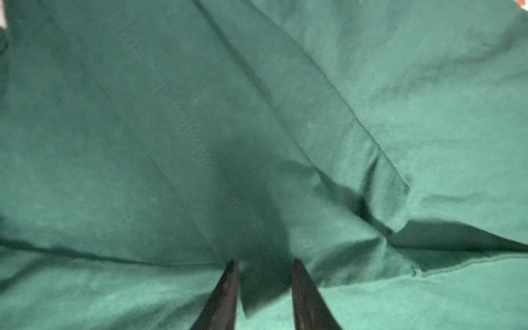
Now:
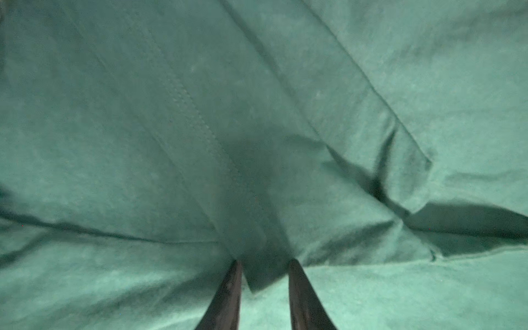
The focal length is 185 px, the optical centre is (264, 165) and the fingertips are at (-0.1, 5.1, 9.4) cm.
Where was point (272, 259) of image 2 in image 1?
[268, 280]
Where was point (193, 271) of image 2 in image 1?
[188, 294]
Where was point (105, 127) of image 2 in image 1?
[106, 153]
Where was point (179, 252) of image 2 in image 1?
[175, 275]
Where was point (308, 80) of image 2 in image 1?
[301, 112]
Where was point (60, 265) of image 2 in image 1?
[53, 292]
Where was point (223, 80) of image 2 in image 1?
[224, 112]
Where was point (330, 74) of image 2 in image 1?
[321, 107]
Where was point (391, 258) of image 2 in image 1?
[380, 275]
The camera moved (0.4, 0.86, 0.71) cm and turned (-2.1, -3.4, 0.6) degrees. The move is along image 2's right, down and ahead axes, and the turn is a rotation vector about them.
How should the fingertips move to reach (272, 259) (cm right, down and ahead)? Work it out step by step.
Match in image 1: (268, 280)
Lens distortion: small, but non-square pixels can throw off triangulation
Estimated depth ~ 9.6 cm
Right of the camera ~ 0.4 cm
Down from the camera ~ 4.6 cm
Offset = (right, down, depth) - fingertips = (0.4, 4.6, 9.6) - (-0.1, 5.1, 9.4) = (0.5, -0.5, 0.2) cm
Between the fingers? yes
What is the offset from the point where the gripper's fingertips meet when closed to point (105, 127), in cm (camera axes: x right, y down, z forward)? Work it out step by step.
Match in image 1: (106, 153)
Lens distortion: small
Corrected for the turn = (106, 153) rotated by (2.1, 3.4, -0.6) degrees = (124, 148)
Shift in y = 148 - 127 = 21 px
Pixels from centre = 148 - 165 = -17 px
Depth = (focal length * move down - pixels from centre * move ahead) / shift = (185 * 0.86 - (-17) * 0.71) / 21 = (159.1 - (-12.07)) / 21 = 171.17 / 21 = 8.2 cm
Right of the camera = (x - centre x) * depth / focal length = (105 - 264) * 8.2 / 185 = -7.0 cm
Down from the camera = (y - centre y) * depth / focal length = (127 - 165) * 8.2 / 185 = -1.7 cm
Offset = (right, down, depth) - fingertips = (-7.0, -1.7, 8.2) - (-0.1, 5.1, 9.4) = (-6.9, -6.8, -1.2) cm
Between the fingers? no
